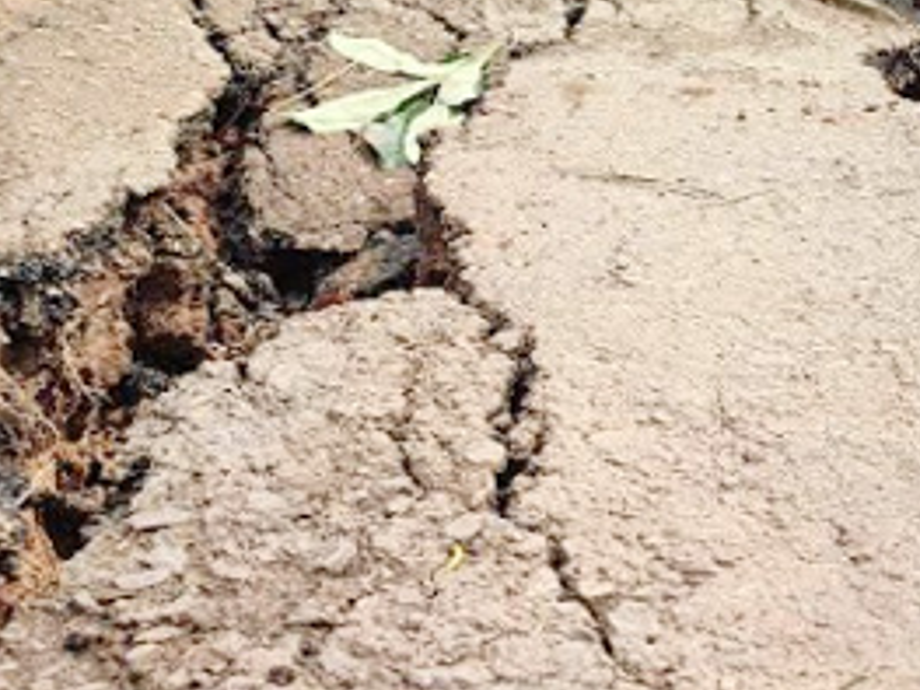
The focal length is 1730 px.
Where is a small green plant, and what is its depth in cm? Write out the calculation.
Pixel: (400, 103)
Endpoints: (292, 120), (484, 82)
Size in pixels = √((484 - 292)² + (120 - 82)²) = 196 px
Real size ≈ 22.8 cm
Depth = focal length · real size / size in pixels = 1730 · 22.8 / 196 = 201.2 cm
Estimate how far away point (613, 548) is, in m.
1.304
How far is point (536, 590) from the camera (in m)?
1.270
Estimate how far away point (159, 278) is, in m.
1.763
